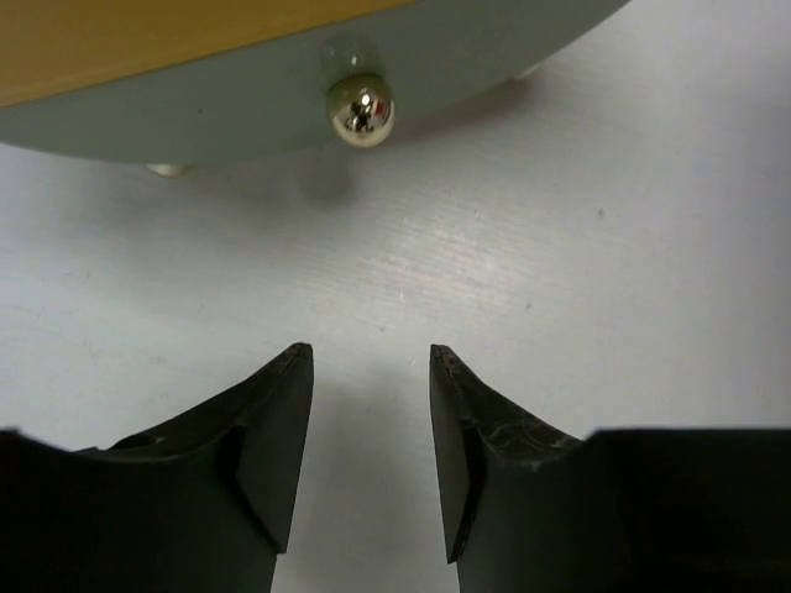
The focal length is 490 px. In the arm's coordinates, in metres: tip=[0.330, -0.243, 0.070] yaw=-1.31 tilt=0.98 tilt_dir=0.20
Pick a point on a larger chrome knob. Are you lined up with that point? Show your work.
Larger chrome knob: at (361, 105)
Going straight down, the gripper lands at: (363, 352)
Error right in the image ≈ -0.003 m
Error up in the image ≈ 0.076 m
Image right, in the arm's axes = (cos(yaw), sin(yaw)) = (cos(-1.31), sin(-1.31)) = (0.258, -0.966)
Image up, in the arm's axes = (-sin(yaw), cos(yaw)) = (0.966, 0.258)
Move = error right × image right + error up × image up = -0.003 × (0.258, -0.966) + 0.076 × (0.966, 0.258) = (0.073, 0.023) m
Target = tip + move = (0.330, -0.243) + (0.073, 0.023) = (0.403, -0.220) m
Distance to move = √(0.073² + 0.023²) = 0.077 m
Lined up (within 0.02 m)? 0.077 ≥ 0.02, so no
